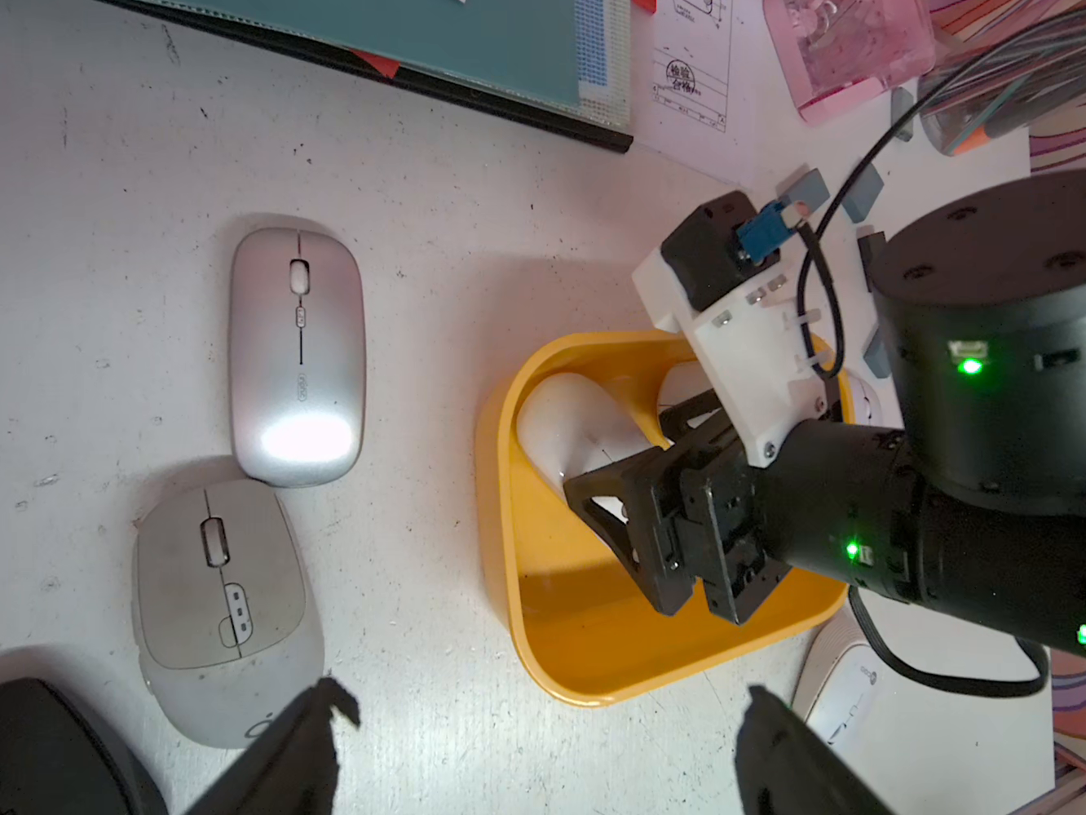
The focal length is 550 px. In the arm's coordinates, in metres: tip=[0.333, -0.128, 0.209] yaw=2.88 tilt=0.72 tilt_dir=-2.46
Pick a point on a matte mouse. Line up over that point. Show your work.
Matte mouse: pixel (24, 807)
Where the gripper would land: (354, 557)
Offset right in the image: about -0.114 m
Offset up in the image: about -0.070 m
Image right, in the arm's axes = (cos(yaw), sin(yaw)) = (cos(2.88), sin(2.88)) = (-0.966, 0.259)
Image up, in the arm's axes = (-sin(yaw), cos(yaw)) = (-0.259, -0.966)
Move = offset right * image right + offset up * image up = -0.114 * (-0.966, 0.259) + (-0.070) * (-0.259, -0.966) = (0.128, 0.038) m
New position = tip + move = (0.333, -0.128) + (0.128, 0.038) = (0.461, -0.090) m
Length of the move = sqrt(0.128^2 + 0.038^2) = 0.134 m
Lined up to begin with (within 0.02 m)? 0.134 >= 0.02, so no
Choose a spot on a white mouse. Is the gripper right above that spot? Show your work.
White mouse: pixel (226, 607)
Where the gripper would land: (354, 557)
Offset right in the image: about -0.053 m
Offset up in the image: about -0.009 m
Image right, in the arm's axes = (cos(yaw), sin(yaw)) = (cos(2.88), sin(2.88)) = (-0.966, 0.259)
Image up, in the arm's axes = (-sin(yaw), cos(yaw)) = (-0.259, -0.966)
Move = offset right * image right + offset up * image up = -0.053 * (-0.966, 0.259) + (-0.009) * (-0.259, -0.966) = (0.054, -0.005) m
New position = tip + move = (0.333, -0.128) + (0.054, -0.005) = (0.387, -0.133) m
Length of the move = sqrt(0.054^2 + (-0.005)^2) = 0.054 m
Lined up (within 0.02 m)? 0.054 >= 0.02, so no
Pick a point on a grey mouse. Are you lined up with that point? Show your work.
Grey mouse: pixel (297, 301)
Where the gripper would land: (354, 557)
Offset right in the image: about -0.032 m
Offset up in the image: about 0.111 m
Image right, in the arm's axes = (cos(yaw), sin(yaw)) = (cos(2.88), sin(2.88)) = (-0.966, 0.259)
Image up, in the arm's axes = (-sin(yaw), cos(yaw)) = (-0.259, -0.966)
Move = offset right * image right + offset up * image up = -0.032 * (-0.966, 0.259) + 0.111 * (-0.259, -0.966) = (0.002, -0.116) m
New position = tip + move = (0.333, -0.128) + (0.002, -0.116) = (0.335, -0.244) m
Length of the move = sqrt(0.002^2 + (-0.116)^2) = 0.116 m
Lined up (within 0.02 m)? 0.116 >= 0.02, so no
